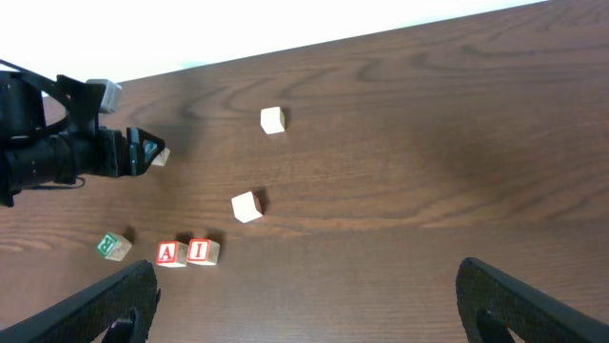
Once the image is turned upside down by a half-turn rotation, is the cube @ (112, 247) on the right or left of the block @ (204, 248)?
right
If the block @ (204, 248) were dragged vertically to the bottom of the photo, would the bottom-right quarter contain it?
no
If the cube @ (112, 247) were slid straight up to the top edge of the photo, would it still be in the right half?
no
